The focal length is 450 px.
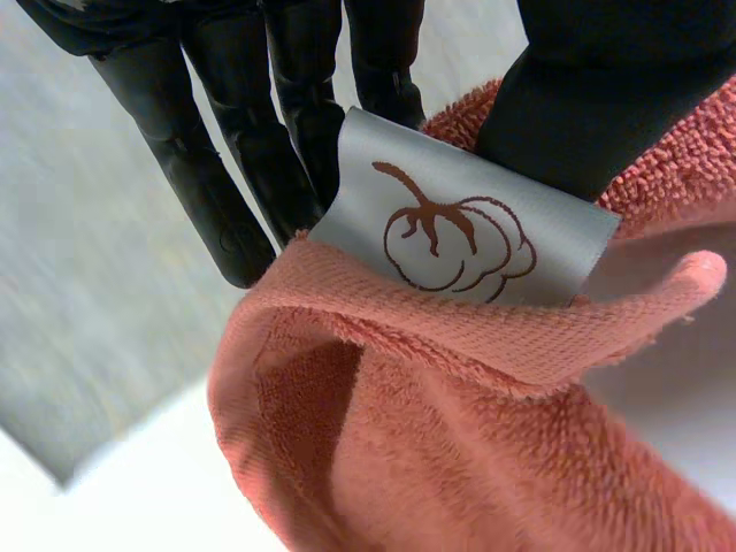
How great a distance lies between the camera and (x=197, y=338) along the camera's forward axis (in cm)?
55.9

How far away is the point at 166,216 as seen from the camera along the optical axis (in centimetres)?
53.0

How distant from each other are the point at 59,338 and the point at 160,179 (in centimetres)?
21.5

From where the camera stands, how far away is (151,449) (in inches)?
19.02

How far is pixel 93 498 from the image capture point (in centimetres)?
45.3

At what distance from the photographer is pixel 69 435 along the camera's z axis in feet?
1.73

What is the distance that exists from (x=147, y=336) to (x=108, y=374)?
62 mm

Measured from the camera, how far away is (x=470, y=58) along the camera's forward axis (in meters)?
0.63

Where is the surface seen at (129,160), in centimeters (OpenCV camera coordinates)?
(-27.3, -13.6, 51.0)

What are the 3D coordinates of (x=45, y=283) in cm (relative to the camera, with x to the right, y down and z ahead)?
(-36.2, 0.4, 50.0)

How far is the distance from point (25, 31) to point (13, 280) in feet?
0.86

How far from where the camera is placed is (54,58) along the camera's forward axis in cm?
47.6

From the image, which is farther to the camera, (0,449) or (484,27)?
(484,27)

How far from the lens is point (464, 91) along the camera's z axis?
630 mm

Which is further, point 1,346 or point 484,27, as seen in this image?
point 484,27

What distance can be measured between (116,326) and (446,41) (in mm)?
560

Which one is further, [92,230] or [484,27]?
[484,27]
